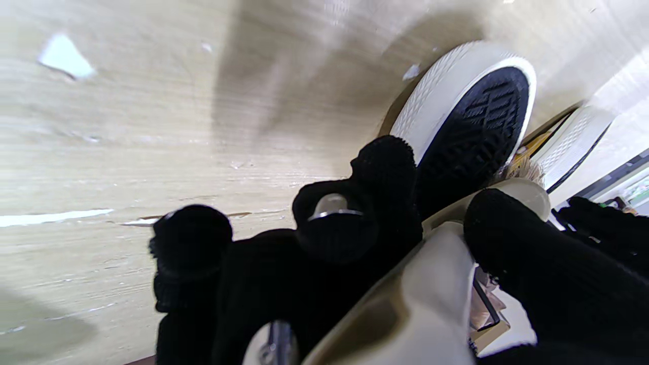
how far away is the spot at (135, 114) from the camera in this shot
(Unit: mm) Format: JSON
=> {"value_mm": 108}
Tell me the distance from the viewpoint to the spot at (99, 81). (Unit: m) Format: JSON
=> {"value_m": 0.094}
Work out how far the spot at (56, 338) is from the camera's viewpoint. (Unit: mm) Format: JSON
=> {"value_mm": 231}
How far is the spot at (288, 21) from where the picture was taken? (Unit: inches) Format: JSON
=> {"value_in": 4.1}
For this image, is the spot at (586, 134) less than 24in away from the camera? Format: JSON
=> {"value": true}
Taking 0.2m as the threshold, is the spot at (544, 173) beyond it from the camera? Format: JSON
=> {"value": true}
